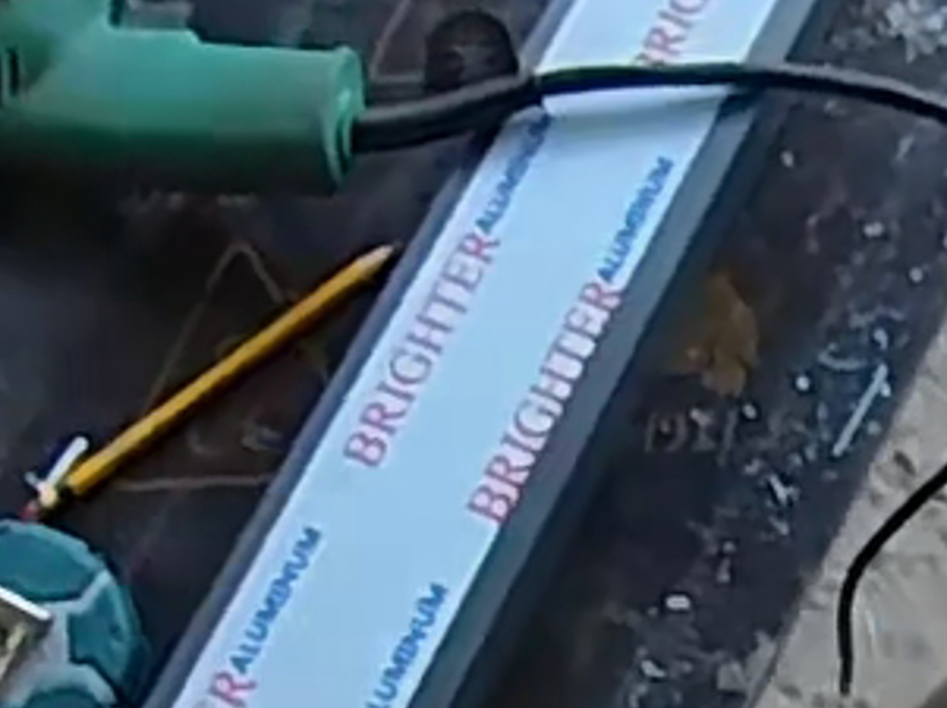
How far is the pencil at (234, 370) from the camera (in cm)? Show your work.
Opposite edges: (33, 511), (396, 253)
Actual size across the view ≈ 14.0 cm
Size in pixels = √((396 - 33)² + (511 - 253)²) = 445 px
Focal length ≈ 1850 px
Distance from the camera = focal length · actual size / size in pixels = 1850 · 14.0 / 445 = 58.2 cm
